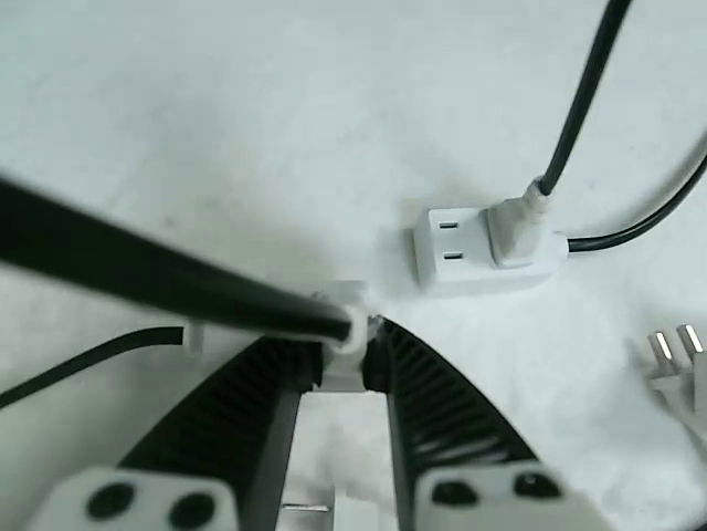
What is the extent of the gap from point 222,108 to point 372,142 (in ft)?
0.225

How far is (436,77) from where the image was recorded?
0.233 meters

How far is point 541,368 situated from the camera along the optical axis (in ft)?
0.619

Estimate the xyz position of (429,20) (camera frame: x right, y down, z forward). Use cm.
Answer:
(3.2, -12.0, 24.5)

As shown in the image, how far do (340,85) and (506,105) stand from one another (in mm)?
77

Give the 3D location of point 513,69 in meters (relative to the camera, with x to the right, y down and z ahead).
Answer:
(0.071, -0.093, 0.237)

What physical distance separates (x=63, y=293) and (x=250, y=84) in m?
0.118

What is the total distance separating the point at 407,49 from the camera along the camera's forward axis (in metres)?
0.238

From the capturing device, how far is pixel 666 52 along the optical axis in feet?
0.799

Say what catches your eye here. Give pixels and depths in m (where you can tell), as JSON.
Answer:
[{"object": "small white plug", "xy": [344, 321]}, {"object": "loose two-prong plug", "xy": [697, 389]}, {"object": "white outlet block", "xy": [455, 253], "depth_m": 0.178}]

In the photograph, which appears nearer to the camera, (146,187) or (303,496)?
(303,496)

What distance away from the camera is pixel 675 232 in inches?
8.29

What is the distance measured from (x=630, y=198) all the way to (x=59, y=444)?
241 mm

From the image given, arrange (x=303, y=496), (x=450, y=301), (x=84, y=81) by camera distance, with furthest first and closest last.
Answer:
(x=84, y=81) > (x=450, y=301) > (x=303, y=496)

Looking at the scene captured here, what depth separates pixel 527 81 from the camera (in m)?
0.234

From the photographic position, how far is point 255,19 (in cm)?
24.1

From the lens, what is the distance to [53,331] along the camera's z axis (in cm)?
18.6

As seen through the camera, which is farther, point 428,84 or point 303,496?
point 428,84
